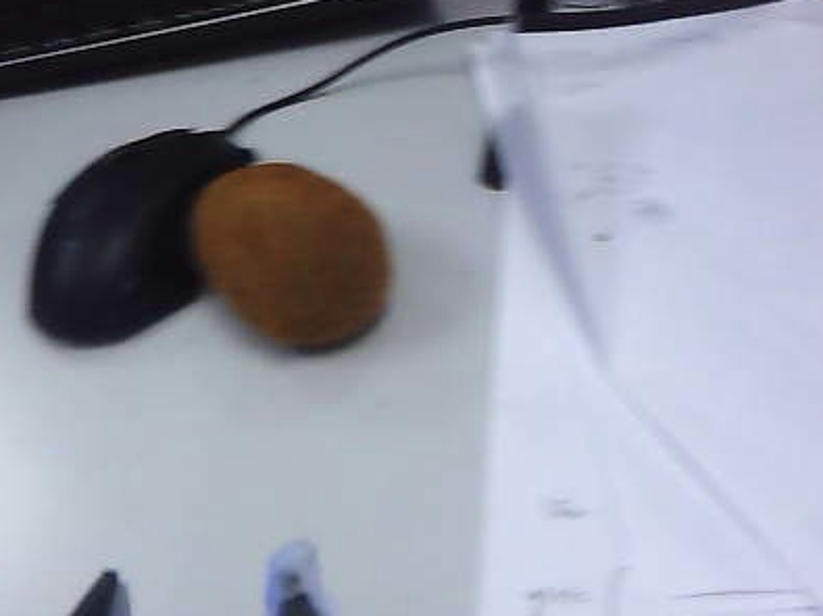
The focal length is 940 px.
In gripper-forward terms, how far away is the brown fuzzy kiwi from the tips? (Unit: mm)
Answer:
181 mm
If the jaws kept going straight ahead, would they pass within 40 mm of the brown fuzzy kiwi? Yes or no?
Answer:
no
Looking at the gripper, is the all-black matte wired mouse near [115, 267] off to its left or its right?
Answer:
left
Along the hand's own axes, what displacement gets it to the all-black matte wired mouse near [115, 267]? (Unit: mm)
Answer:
55 mm left; 106 mm down; 209 mm forward
